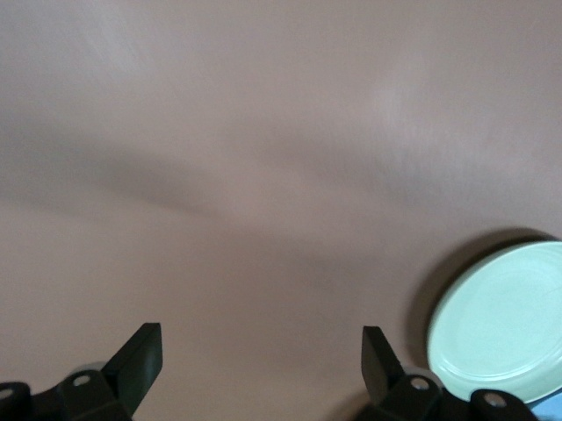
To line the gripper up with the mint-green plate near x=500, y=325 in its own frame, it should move 24 centimetres to the right and 7 centimetres down.
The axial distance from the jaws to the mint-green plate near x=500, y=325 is 18 centimetres.
